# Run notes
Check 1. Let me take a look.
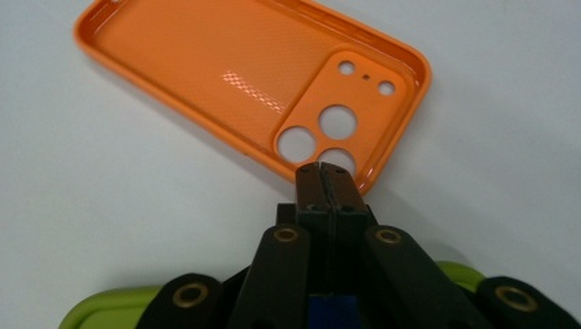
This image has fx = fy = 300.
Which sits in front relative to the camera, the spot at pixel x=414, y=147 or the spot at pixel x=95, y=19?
The spot at pixel x=414, y=147 is closer.
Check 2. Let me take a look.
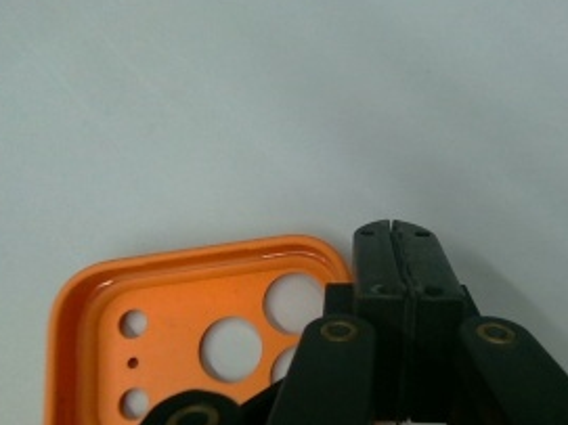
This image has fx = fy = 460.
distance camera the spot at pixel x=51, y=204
15 cm or so.
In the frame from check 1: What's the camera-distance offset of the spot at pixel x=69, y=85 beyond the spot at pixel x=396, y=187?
2 cm farther.
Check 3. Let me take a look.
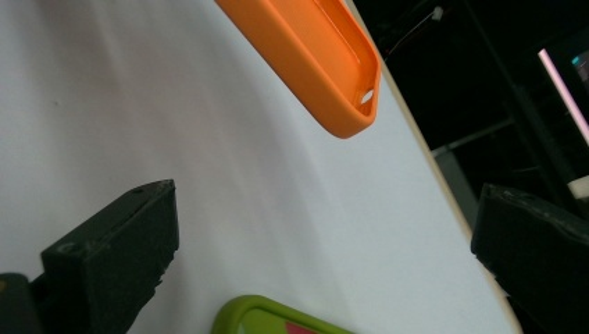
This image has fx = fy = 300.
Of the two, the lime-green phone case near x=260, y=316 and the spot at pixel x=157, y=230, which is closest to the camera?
The spot at pixel x=157, y=230.
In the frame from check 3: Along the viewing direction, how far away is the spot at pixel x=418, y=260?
The spot at pixel x=418, y=260 sits about 29 cm away.
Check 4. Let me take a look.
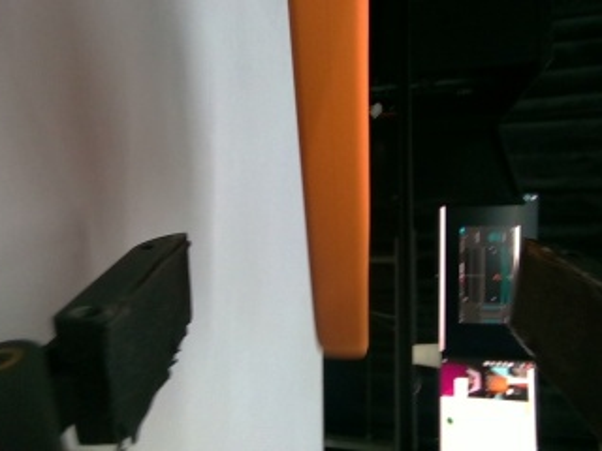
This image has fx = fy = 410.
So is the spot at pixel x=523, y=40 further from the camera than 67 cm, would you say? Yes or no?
yes
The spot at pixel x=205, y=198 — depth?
Approximately 21 cm.
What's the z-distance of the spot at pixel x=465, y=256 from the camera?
The depth is 135 cm.
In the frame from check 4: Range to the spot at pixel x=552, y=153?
About 216 cm from the camera.
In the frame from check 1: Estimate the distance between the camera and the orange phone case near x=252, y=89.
Its depth is about 14 cm.
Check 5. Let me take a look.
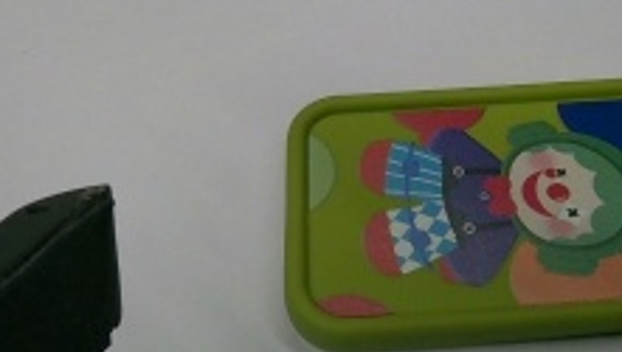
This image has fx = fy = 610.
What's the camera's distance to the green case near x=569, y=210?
About 16 cm from the camera.
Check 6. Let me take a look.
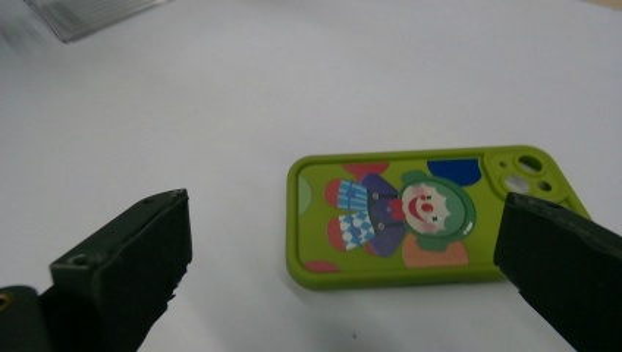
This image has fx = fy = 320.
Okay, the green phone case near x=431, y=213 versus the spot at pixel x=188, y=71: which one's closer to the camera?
That would be the green phone case near x=431, y=213.
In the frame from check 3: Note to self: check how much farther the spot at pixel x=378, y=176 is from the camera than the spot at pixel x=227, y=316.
Around 17 cm deeper.
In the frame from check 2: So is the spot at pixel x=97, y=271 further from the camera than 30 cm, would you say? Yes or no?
no
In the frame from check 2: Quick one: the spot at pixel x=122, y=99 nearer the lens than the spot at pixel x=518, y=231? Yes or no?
no
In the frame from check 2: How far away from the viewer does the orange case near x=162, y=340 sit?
The depth is 13 cm.
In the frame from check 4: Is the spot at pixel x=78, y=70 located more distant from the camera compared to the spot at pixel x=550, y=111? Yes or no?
no
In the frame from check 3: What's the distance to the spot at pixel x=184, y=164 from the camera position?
About 16 cm from the camera.
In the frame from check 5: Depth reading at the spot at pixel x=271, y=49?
Estimated at 21 cm.
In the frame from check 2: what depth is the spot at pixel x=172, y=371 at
The camera is 13 cm from the spot at pixel x=172, y=371.
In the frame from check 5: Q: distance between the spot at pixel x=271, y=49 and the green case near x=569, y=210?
I get 11 cm.
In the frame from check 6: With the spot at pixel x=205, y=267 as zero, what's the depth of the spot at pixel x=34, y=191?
The spot at pixel x=34, y=191 is 3 cm farther back.
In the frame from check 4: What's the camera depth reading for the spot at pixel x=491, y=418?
About 140 cm from the camera.
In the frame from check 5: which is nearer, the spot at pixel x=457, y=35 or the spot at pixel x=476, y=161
The spot at pixel x=476, y=161, I think.
